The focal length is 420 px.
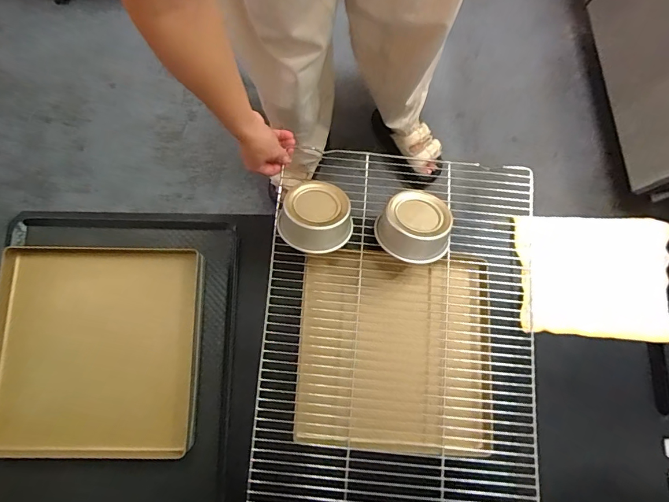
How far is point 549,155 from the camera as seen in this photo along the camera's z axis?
122.3cm

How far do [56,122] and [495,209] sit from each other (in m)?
1.253

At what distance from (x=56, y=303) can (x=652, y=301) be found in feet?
2.998

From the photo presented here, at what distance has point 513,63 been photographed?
51.14 inches

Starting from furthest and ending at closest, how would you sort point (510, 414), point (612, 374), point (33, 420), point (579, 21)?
point (579, 21)
point (612, 374)
point (510, 414)
point (33, 420)

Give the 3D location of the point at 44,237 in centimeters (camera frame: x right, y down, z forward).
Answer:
(-46.8, -2.2, 64.6)

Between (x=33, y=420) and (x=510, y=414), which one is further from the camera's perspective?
(x=510, y=414)

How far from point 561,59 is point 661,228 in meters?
0.791

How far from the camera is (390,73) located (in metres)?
0.879

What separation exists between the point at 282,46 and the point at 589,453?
0.825 metres

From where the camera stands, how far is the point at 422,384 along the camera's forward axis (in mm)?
646

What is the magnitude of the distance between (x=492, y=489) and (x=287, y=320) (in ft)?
1.199

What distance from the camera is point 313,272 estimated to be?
65.7 centimetres

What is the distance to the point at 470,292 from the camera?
2.224ft

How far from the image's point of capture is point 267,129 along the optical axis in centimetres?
56.8

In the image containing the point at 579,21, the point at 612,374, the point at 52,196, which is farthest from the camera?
the point at 579,21

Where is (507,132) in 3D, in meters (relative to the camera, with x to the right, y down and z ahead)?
(0.490, -0.340, 1.222)

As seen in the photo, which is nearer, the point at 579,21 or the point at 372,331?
the point at 372,331

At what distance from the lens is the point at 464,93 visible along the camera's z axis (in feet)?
4.112

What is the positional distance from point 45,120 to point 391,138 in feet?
3.419

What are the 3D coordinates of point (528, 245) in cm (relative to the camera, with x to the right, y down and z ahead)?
(30.5, -0.9, 68.6)

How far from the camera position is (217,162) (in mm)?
1168
